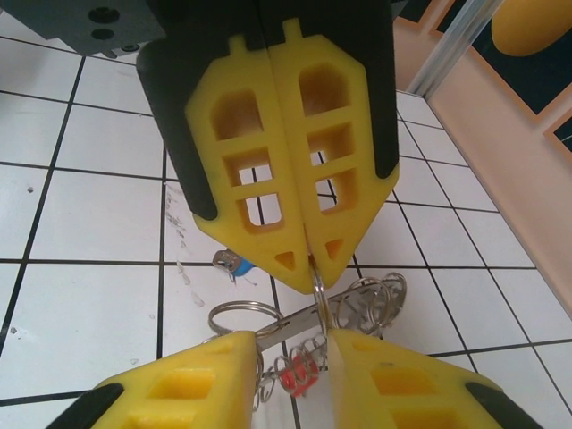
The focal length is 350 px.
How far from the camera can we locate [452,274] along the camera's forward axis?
0.425 m

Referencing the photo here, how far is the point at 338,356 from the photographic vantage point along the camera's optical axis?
7.7cm

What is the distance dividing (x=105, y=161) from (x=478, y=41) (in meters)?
0.687

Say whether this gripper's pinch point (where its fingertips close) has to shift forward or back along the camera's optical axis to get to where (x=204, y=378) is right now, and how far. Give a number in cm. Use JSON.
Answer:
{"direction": "back", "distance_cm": 2.2}

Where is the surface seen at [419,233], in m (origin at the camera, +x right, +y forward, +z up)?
(0.171, 0.451, -0.020)

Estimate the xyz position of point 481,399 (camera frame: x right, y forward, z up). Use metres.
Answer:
(0.032, 0.058, -0.030)

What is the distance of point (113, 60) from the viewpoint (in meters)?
0.453

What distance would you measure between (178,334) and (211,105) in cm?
24.1

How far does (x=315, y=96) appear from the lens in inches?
3.44

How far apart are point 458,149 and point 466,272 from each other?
0.289 m

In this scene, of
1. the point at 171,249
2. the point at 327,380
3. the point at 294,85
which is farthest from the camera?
the point at 171,249

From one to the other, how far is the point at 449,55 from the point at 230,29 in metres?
0.776

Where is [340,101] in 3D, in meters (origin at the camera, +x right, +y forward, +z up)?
(0.013, 0.082, 0.027)

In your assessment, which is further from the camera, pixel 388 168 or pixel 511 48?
pixel 511 48

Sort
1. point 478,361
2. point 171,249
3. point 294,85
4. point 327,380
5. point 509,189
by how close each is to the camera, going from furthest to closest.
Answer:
point 509,189, point 478,361, point 171,249, point 327,380, point 294,85

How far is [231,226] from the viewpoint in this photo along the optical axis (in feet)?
0.278

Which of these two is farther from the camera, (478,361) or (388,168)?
(478,361)

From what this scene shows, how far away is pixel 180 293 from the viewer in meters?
0.295

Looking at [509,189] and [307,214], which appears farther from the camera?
[509,189]

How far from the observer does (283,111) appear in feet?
0.249

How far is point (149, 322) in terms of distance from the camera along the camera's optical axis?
0.272m

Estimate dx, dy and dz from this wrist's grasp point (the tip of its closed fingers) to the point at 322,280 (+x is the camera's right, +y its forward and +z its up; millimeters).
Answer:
(8, 1, 18)

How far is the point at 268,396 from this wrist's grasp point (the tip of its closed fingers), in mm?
202

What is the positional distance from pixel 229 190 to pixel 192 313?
232 mm

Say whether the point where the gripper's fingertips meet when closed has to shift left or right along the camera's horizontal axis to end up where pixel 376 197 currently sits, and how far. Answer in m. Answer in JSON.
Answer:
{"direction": "right", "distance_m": 0.020}

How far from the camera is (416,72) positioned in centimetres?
74.8

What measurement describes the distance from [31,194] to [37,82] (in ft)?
0.529
